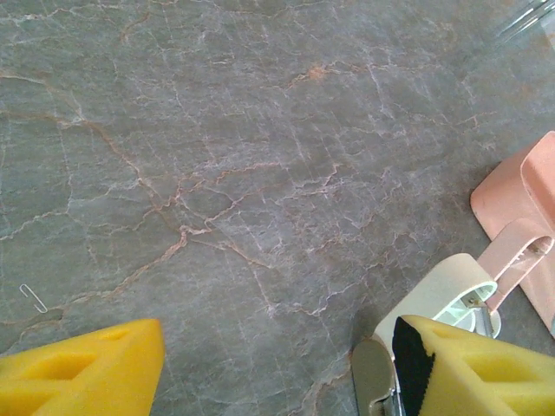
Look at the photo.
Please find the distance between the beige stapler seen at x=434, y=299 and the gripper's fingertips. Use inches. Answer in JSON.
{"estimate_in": 3.0}
